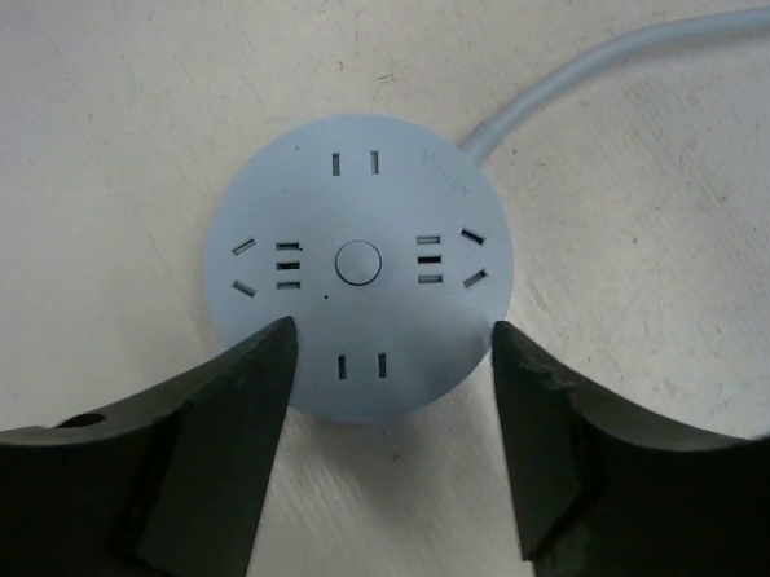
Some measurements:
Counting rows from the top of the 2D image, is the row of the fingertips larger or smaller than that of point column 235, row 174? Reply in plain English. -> The row number is larger for the fingertips.
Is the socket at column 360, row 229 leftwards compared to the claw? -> yes
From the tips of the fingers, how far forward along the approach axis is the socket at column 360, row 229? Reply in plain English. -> I'd say 33 mm.
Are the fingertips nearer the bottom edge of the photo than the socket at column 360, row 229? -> Yes.
